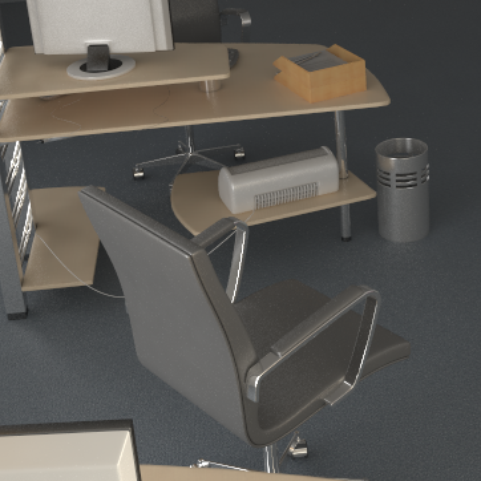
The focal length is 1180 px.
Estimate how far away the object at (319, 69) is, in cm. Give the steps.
Opposite edges: (276, 80), (364, 61)
True span ≈ 32.8 cm
Span in the image = sqrt((364 - 276)^2 + (80 - 61)^2) = 90 px
Distance = focal length * true span / span in the image = 1180 * 32.8 / 90 = 430.0 cm
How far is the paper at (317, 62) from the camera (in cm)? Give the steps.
Opposite edges: (288, 59), (346, 63)
True span ≈ 21.1 cm
Span in the image = sqrt((346 - 288)^2 + (63 - 59)^2) = 58 px
Distance = focal length * true span / span in the image = 1180 * 21.1 / 58 = 429.3 cm
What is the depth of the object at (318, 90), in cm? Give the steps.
Opposite edges: (275, 80), (366, 76)
True span ≈ 33.2 cm
Span in the image = sqrt((366 - 275)^2 + (80 - 76)^2) = 91 px
Distance = focal length * true span / span in the image = 1180 * 33.2 / 91 = 430.5 cm
